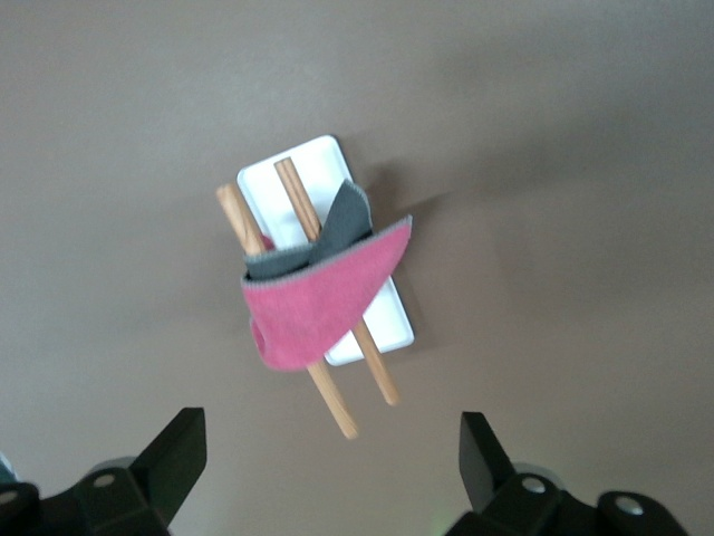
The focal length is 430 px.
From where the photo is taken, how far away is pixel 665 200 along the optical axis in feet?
1.34

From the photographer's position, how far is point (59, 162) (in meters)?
0.44

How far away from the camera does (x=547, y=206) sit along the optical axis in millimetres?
420

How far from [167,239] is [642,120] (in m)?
0.48

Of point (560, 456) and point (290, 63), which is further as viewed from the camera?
point (560, 456)

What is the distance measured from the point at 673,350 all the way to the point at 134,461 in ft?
1.77

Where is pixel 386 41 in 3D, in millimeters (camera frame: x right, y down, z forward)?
(23, -201, 374)

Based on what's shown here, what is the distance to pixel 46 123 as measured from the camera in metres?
0.43

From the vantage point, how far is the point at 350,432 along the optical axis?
0.39m

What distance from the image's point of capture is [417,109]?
1.295ft

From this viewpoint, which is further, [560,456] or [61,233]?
[560,456]

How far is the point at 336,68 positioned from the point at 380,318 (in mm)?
255

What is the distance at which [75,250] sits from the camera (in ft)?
1.58

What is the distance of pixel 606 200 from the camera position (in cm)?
41.3

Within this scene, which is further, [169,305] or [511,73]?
[169,305]

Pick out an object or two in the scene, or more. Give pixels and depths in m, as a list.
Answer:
- cloth (324, 303): 0.331 m

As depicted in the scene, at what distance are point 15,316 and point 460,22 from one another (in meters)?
0.59

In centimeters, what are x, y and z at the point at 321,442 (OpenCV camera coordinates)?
(-5.1, 22.4, 56.8)
